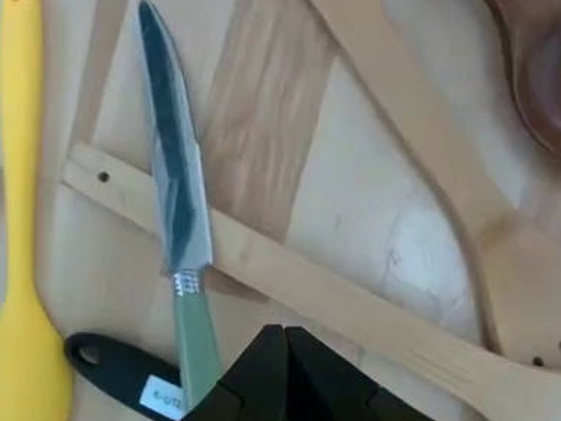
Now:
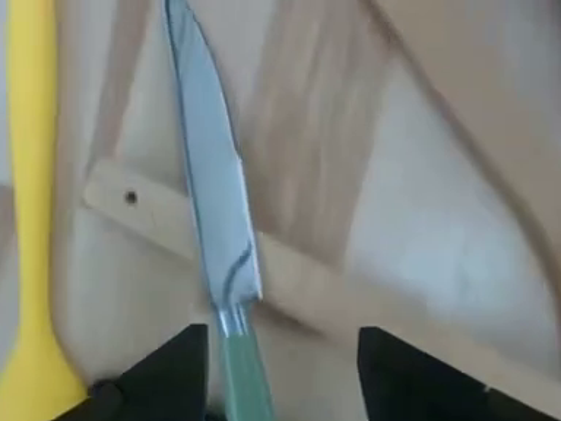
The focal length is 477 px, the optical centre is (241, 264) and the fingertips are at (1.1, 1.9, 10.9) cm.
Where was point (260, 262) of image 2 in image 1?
[212, 236]
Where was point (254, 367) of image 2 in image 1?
[204, 323]
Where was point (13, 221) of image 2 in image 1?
[3, 197]
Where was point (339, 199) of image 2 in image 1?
[285, 180]
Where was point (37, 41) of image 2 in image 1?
[25, 41]
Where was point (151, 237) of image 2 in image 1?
[120, 212]
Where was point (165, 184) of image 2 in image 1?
[133, 166]
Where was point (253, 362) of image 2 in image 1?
[203, 318]
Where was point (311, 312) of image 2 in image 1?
[258, 278]
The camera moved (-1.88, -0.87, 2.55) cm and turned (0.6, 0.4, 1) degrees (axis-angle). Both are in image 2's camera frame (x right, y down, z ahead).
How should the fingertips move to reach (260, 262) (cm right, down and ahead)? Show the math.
Match in image 1: (212, 236)
Lens distortion: small
With the camera's turn undone = (212, 236) rotated by (-0.6, -0.4, -1) degrees = (208, 242)
Disparity in x = 208 - 260 = -52 px
Pixels from centre = 208 - 241 = -33 px
Depth = (focal length * move right - pixels from centre * move ahead) / disparity = (477 * (-1.88) - (-33) * 2.55) / (-52) = (-896.76 - (-84.15)) / (-52) = -812.61 / (-52) = 15.6 cm
Right of the camera = (x - centre x) * depth / focal length = (260 - 241) * 15.6 / 477 = 0.6 cm
Down from the camera = (y - centre y) * depth / focal length = (262 - 264) * 15.6 / 477 = -0.1 cm
From the fingertips = (right, down, depth) - fingertips = (0.6, -0.1, 15.6) - (1.1, 1.9, 10.9) = (-0.5, -2.0, 4.7) cm
Between the fingers? no
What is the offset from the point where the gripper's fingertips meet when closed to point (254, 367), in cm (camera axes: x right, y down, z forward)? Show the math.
Match in image 1: (204, 323)
Lens distortion: small
With the camera's turn undone = (204, 323) rotated by (-0.6, -0.4, -1) degrees = (202, 329)
Disparity in x = 202 - 254 = -52 px
Pixels from centre = 202 - 241 = -39 px
Depth = (focal length * move right - pixels from centre * move ahead) / disparity = (477 * (-1.88) - (-39) * 2.55) / (-52) = (-896.76 - (-99.45)) / (-52) = -797.31 / (-52) = 15.3 cm
Right of the camera = (x - centre x) * depth / focal length = (254 - 241) * 15.3 / 477 = 0.4 cm
Down from the camera = (y - centre y) * depth / focal length = (367 - 264) * 15.3 / 477 = 3.3 cm
From the fingertips = (right, down, depth) - fingertips = (0.4, 3.3, 15.3) - (1.1, 1.9, 10.9) = (-0.7, 1.4, 4.4) cm
Between the fingers? no
